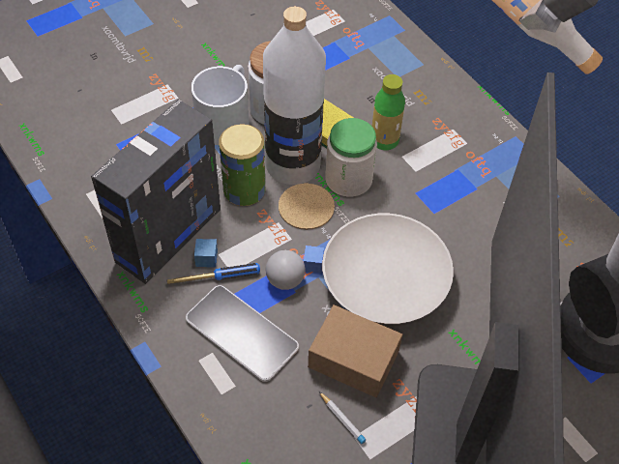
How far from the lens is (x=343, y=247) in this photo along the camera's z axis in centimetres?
136.0

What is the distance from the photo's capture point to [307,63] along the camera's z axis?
1252mm

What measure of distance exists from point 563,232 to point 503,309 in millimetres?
343

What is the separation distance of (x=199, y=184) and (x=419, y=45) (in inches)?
21.26

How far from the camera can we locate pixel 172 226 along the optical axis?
1315mm

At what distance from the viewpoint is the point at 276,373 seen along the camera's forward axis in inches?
49.57

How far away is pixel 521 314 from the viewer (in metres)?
0.991

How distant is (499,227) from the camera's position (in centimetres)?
123.2

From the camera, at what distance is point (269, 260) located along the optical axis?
51.76 inches

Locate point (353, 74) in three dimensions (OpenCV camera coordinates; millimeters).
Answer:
(76, -271, 1589)

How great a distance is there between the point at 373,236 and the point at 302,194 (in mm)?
137

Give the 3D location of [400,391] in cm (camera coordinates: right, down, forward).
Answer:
(12.4, 21.7, 125.1)

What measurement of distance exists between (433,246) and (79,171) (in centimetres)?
56.6

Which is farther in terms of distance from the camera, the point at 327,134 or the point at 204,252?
the point at 327,134

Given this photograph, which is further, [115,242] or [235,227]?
[235,227]

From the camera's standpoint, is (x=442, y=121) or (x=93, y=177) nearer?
(x=93, y=177)

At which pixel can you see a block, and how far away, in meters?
(313, 259), 1.338 meters

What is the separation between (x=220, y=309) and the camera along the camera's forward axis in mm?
1309

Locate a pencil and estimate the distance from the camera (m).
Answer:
(343,419), 1.218 m
